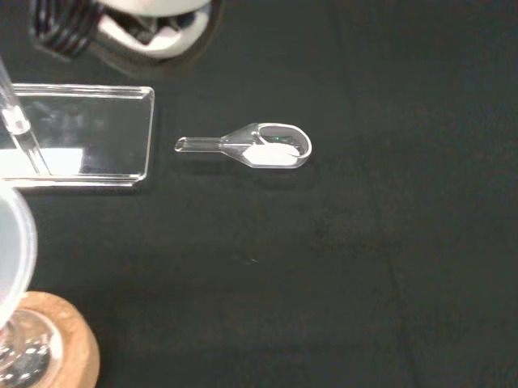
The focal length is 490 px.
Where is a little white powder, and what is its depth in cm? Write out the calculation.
Position in the image: (272, 153)
Edges: (243, 154), (299, 154)
Size in the image = 299 - 243 = 56 px
True size ≈ 4.6 cm
Distance = focal length * true size / size in the image = 490 * 4.6 / 56 = 40.2 cm
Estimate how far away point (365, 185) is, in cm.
39.1
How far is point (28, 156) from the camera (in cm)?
38.0
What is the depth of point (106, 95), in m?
0.420
